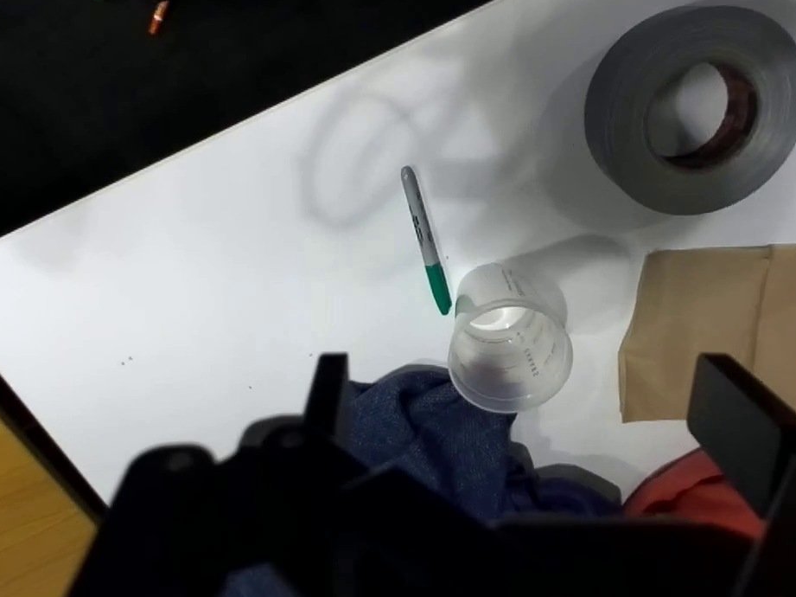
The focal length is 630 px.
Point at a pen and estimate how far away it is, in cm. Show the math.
Pixel: (423, 224)
Opposite edges: (405, 166), (446, 314)
Span in pixels = sqrt((446 - 405)^2 + (314 - 166)^2) = 154 px
Physical span: about 14.0 cm
Distance = focal length * physical span / span in pixels = 630 * 14.0 / 154 = 57.3 cm
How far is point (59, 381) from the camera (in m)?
0.62
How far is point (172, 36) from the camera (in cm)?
117.5
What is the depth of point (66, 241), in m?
0.56
